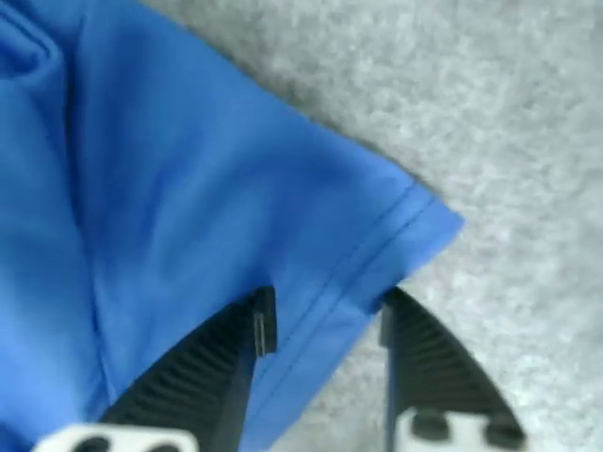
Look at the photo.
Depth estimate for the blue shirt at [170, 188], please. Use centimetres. 10.3 centimetres.
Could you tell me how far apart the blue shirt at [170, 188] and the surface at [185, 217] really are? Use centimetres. 0.8 centimetres.
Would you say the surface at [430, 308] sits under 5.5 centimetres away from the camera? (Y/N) N.
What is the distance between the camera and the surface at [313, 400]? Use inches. 5.7 inches.
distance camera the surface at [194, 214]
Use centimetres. 10.6 centimetres.
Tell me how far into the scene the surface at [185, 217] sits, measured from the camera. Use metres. 0.107 metres.
